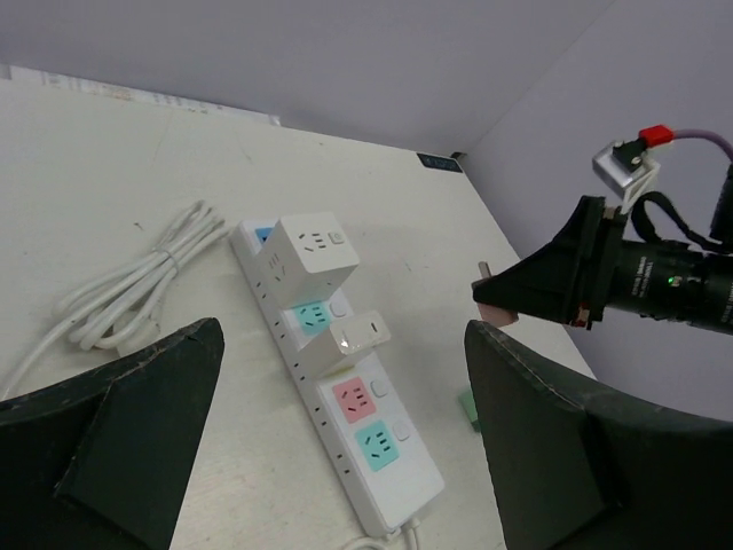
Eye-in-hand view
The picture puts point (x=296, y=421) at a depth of 38.0 cm.
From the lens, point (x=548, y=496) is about 8.4 cm away.
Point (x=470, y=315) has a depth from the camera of 59.6 cm.
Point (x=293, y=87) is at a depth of 59.6 cm.
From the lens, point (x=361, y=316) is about 36.6 cm away.
